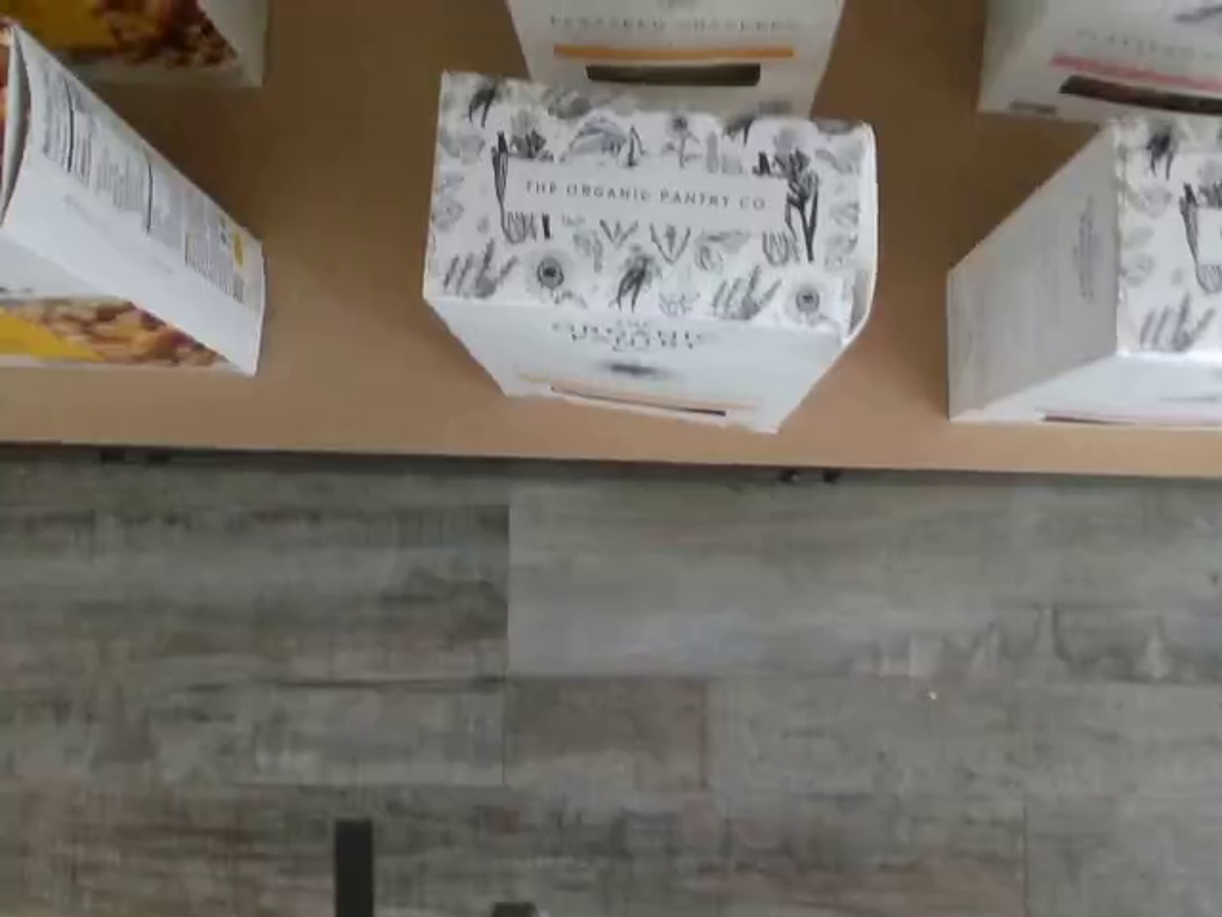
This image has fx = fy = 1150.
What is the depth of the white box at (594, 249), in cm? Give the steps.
True size ≈ 12.2 cm
Opposite edges: (431, 228), (872, 285)
Size in pixels = √((872 − 431)² + (285 − 228)²) = 445 px
Distance from the camera = focal length × true size / size in pixels = 1150 × 12.2 / 445 = 31.5 cm
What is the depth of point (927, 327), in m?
0.497
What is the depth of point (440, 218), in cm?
31.7
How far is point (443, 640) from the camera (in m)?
0.562
